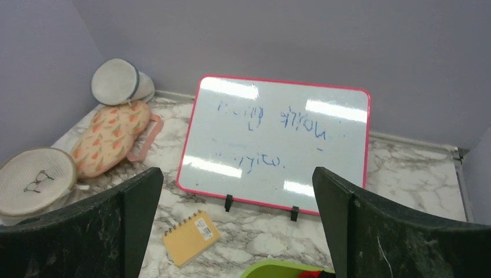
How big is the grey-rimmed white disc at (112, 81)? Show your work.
True span ~ 17.9 cm
Endpoints: (91, 84), (149, 77)
Apparent span = sqrt((149 - 91)**2 + (84 - 77)**2) = 58 px
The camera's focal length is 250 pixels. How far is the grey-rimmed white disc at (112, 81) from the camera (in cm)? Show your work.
Distance from the camera = focal length * true span / apparent span = 250 * 17.9 / 58 = 77.2 cm
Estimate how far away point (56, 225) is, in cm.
6.7
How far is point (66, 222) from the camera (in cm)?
7.1
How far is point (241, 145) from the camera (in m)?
0.59
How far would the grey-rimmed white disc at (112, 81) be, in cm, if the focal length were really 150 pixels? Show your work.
Distance from the camera = focal length * true span / apparent span = 150 * 17.9 / 58 = 46.3 cm
